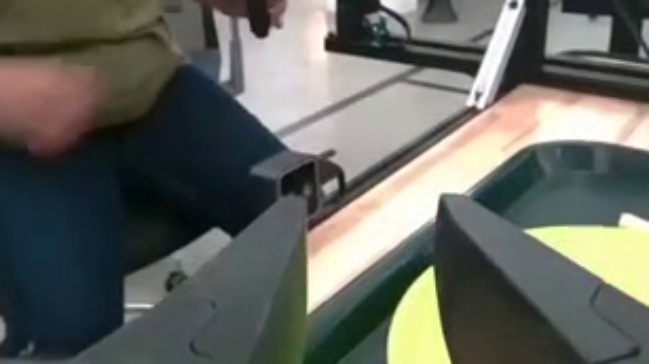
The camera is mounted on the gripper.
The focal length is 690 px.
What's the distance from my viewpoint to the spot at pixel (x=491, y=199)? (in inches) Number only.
19.8
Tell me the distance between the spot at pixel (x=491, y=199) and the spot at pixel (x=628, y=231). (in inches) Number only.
3.9
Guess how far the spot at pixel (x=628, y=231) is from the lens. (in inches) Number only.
17.0
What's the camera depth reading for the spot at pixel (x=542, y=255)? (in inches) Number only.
3.3
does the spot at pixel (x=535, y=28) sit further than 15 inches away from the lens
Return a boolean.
true
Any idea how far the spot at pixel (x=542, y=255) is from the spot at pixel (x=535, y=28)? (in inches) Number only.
29.1
